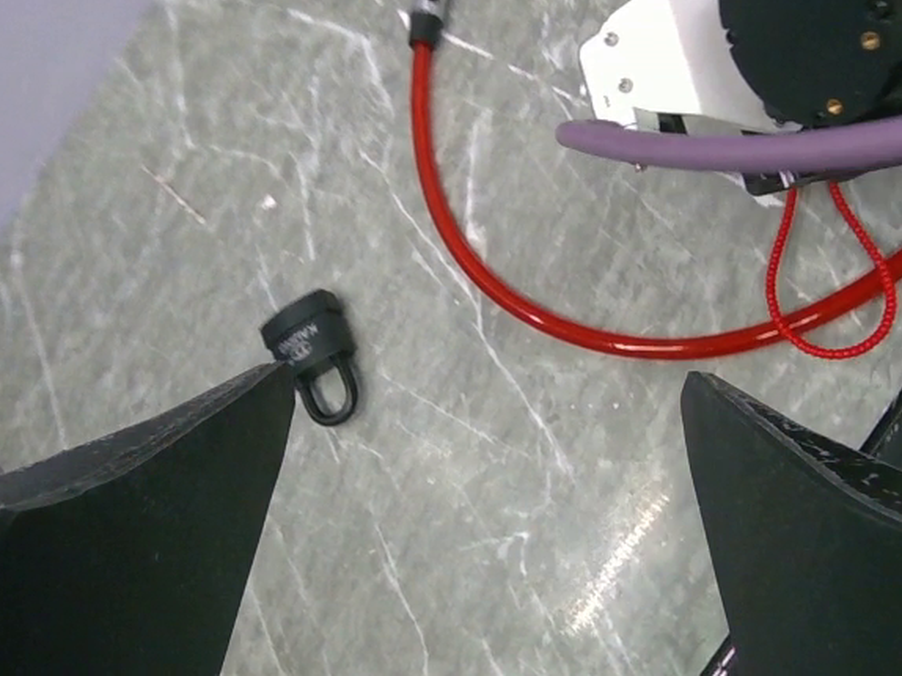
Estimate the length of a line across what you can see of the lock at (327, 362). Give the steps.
Physical span ≈ 8.3 cm
Endpoints: (290, 303), (355, 406)
Span in the image = √((355 − 290)² + (406 − 303)²) = 122 px
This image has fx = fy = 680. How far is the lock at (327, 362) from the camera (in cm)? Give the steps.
Distance from the camera = focal length × physical span ÷ span in the image = 680 × 8.3 ÷ 122 = 46.3 cm
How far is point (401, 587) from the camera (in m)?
0.423
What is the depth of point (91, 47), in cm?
63.0
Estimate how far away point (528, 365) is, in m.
0.424
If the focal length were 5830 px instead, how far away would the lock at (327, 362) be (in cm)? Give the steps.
Distance from the camera = focal length × physical span ÷ span in the image = 5830 × 8.3 ÷ 122 = 396.6 cm
